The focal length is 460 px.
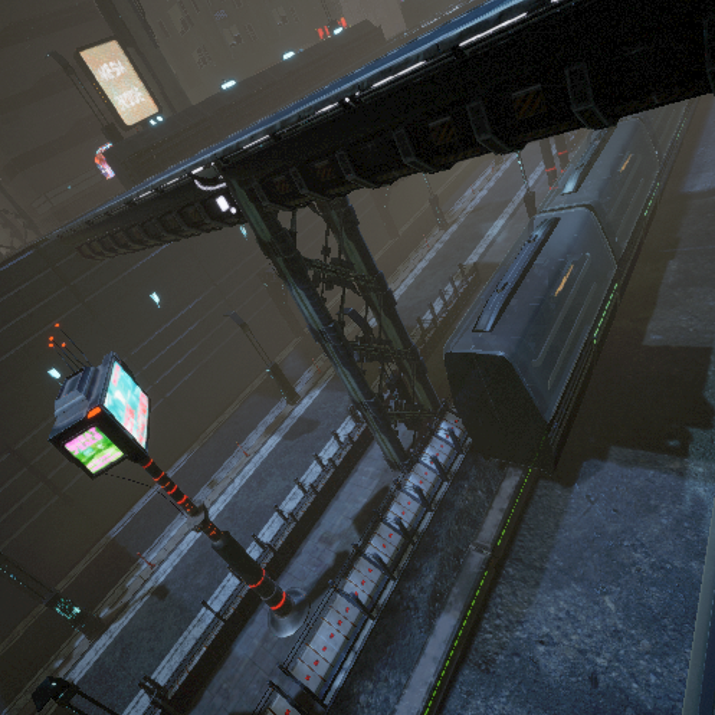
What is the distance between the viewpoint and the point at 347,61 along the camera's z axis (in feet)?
104

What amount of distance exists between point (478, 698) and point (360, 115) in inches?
526

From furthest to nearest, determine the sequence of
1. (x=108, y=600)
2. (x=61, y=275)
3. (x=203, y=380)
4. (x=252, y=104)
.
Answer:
(x=252, y=104), (x=203, y=380), (x=61, y=275), (x=108, y=600)

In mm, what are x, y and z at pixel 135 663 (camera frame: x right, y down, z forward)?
(-7326, 10051, 15302)

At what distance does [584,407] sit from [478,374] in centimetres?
635

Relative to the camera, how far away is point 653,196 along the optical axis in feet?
70.8

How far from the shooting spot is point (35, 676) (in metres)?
16.6

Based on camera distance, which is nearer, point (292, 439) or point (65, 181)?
point (292, 439)

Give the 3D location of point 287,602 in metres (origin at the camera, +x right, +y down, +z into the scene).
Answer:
(-2.14, 7.27, 14.03)

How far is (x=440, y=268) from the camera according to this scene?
2817 centimetres

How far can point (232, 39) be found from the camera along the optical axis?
35.2m

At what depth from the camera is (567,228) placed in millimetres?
17153

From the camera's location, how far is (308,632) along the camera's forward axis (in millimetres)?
12631

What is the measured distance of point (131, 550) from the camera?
19839 millimetres

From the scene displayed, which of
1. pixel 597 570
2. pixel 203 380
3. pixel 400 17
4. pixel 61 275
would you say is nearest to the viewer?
pixel 597 570

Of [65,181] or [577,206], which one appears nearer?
[577,206]

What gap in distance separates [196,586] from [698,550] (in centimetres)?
1551

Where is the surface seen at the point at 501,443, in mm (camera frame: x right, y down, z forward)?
(4482, 2670, 14848)

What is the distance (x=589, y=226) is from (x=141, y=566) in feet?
71.2

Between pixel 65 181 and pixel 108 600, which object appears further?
pixel 65 181

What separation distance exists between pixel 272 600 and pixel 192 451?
40.3ft

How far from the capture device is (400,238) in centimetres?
3500

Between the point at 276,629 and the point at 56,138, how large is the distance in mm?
31971
